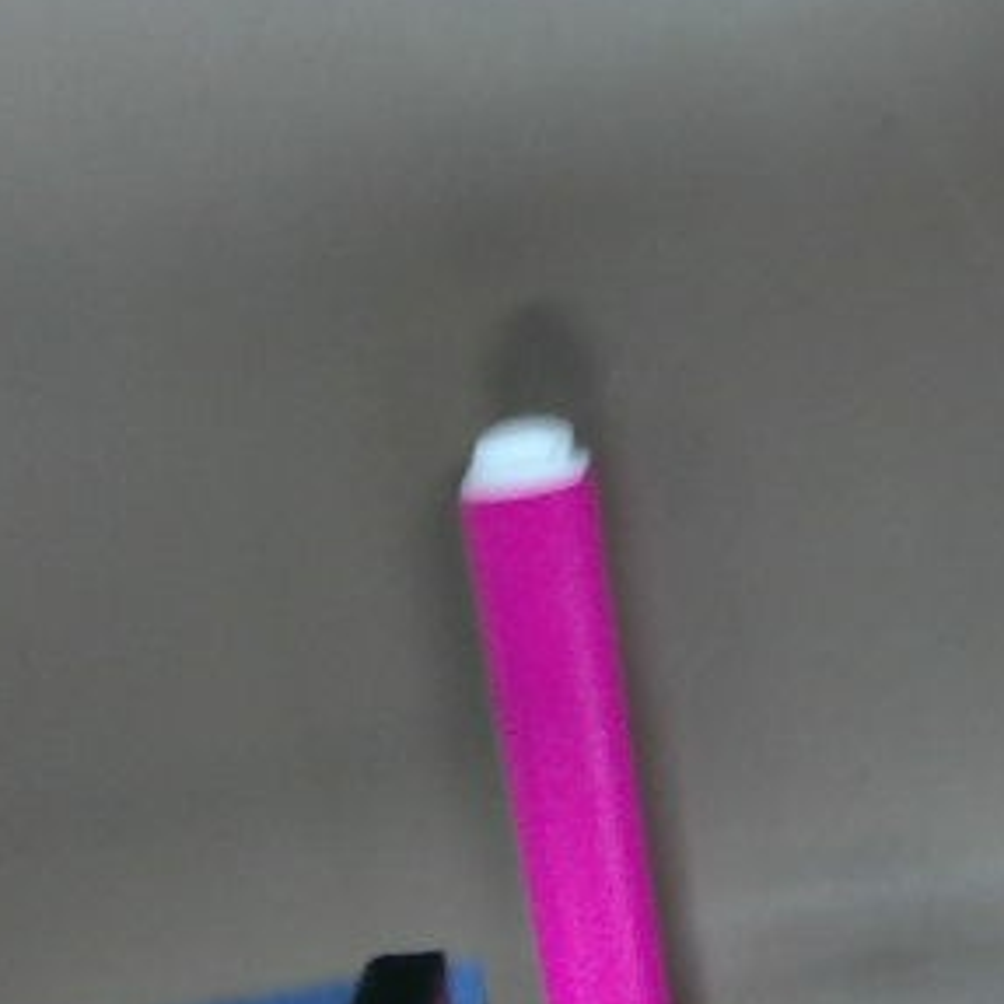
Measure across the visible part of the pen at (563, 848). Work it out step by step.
True size: about 1.8 cm
Opposite edges: (518, 855), (646, 836)
Apparent size = sqrt((646 - 518)^2 + (855 - 836)^2) = 129 px
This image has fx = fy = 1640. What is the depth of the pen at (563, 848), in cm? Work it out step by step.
Distance from the camera = focal length * true size / apparent size = 1640 * 1.8 / 129 = 22.9 cm
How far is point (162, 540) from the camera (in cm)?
22.6
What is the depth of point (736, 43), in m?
0.20
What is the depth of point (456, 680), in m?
0.22
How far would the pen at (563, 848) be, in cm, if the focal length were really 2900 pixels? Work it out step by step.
Distance from the camera = focal length * true size / apparent size = 2900 * 1.8 / 129 = 40.5 cm
